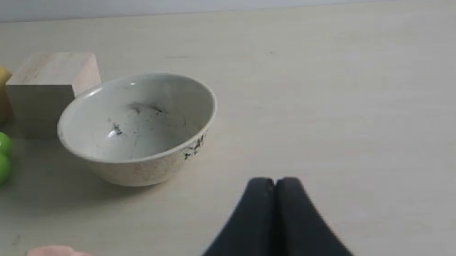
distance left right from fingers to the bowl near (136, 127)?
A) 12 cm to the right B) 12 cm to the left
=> B
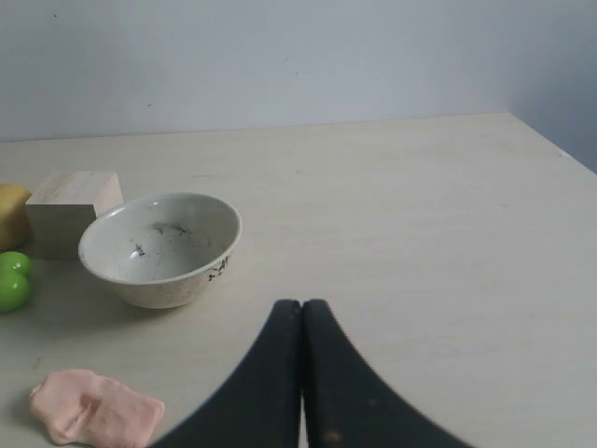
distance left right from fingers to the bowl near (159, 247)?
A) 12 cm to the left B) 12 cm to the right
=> A
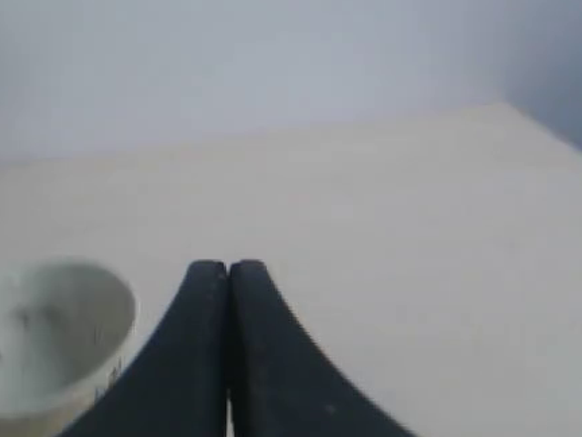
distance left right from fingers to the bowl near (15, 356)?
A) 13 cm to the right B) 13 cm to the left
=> B
